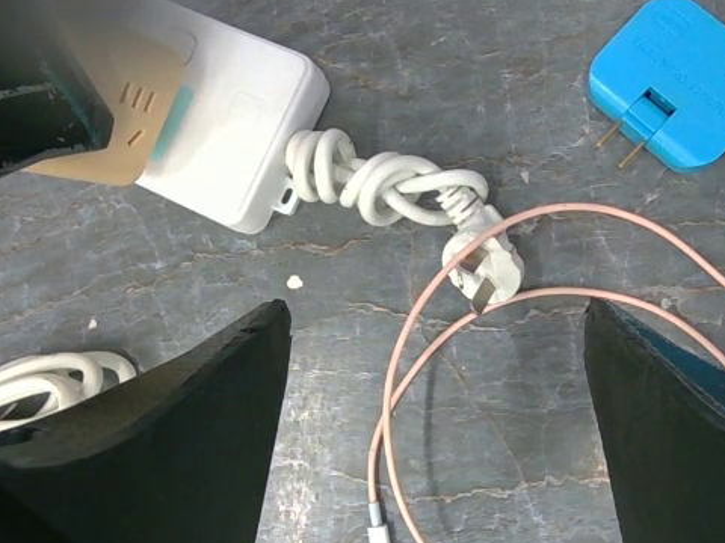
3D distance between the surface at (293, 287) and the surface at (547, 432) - 0.125 m
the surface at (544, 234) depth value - 0.269 m
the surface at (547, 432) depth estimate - 0.261 m
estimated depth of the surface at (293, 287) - 0.295 m
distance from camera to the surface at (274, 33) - 0.309 m
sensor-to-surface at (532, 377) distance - 0.265 m
